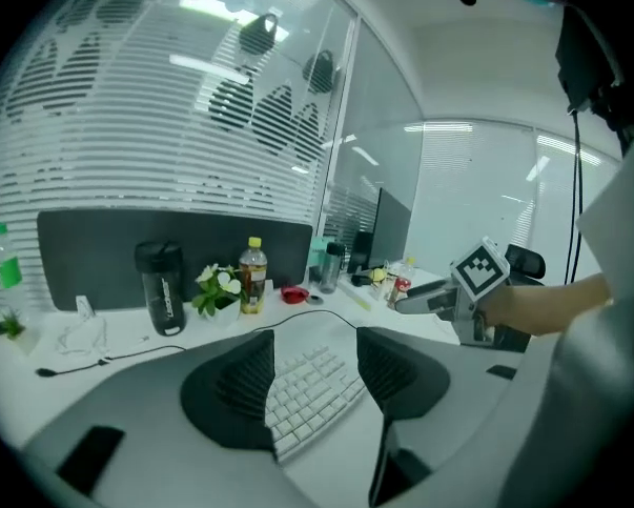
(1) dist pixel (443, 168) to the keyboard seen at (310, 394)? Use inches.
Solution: 75.9 in
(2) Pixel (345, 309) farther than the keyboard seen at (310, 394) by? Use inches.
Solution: 12.6 in
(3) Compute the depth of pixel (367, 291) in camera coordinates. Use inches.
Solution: 24.6 in
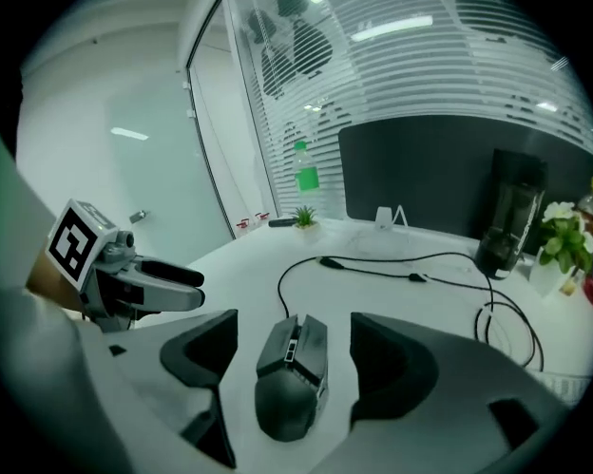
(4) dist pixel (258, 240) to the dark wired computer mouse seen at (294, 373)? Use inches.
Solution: 14.4 in
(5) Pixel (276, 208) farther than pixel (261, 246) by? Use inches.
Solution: 10.6 in
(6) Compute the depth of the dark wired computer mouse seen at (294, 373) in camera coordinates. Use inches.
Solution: 3.5 in
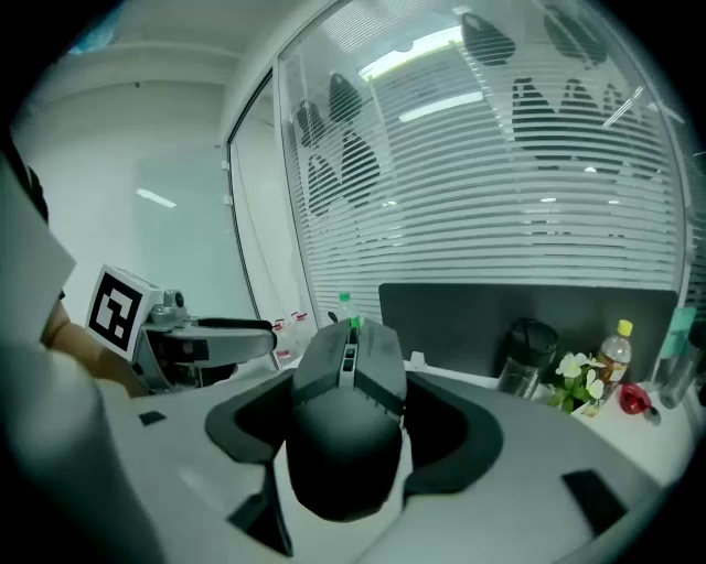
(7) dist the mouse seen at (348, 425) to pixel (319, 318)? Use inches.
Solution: 26.8 in
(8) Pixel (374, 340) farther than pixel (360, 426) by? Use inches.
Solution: 1.5 in
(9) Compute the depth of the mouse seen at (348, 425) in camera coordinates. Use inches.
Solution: 2.9 in
